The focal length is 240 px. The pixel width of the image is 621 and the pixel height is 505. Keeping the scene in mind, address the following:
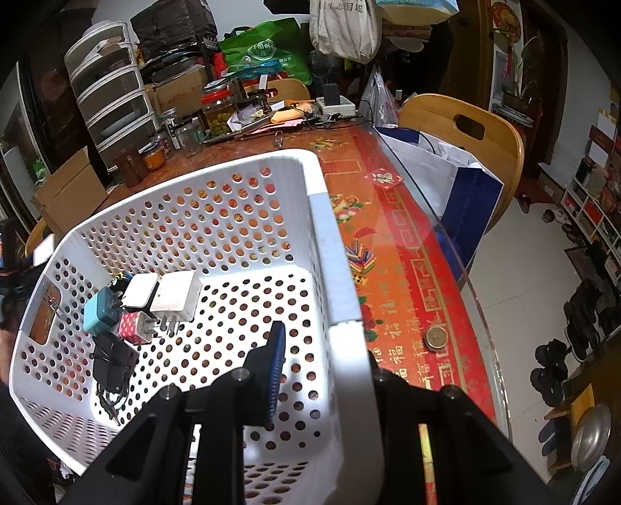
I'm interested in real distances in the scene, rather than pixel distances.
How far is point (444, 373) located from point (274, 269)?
0.189 meters

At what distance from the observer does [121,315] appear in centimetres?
21.5

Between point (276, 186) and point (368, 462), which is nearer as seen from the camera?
point (368, 462)

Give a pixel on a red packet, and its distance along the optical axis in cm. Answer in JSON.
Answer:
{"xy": [384, 181], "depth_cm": 35.5}

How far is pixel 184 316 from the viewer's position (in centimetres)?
20.3

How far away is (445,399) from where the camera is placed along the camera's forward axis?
6.1 centimetres

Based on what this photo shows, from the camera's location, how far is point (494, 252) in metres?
1.116

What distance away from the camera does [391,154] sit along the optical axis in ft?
1.375

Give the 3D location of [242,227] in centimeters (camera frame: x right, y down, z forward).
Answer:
(-5.7, -3.2, 19.9)

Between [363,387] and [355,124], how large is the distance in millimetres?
650

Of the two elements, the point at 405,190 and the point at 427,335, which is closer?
the point at 427,335

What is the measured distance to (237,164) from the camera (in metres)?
0.159

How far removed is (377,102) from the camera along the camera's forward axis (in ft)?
2.211

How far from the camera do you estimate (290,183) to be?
0.551 ft

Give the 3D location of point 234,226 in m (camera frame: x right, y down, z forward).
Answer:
(-0.063, -0.033, 0.196)

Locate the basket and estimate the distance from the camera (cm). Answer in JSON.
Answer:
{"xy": [334, 272], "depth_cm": 8.8}

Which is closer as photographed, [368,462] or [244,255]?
[368,462]

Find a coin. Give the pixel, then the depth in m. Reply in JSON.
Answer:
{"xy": [436, 337], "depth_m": 0.185}

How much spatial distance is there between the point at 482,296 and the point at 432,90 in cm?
102.0

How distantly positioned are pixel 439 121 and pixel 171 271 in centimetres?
68.3
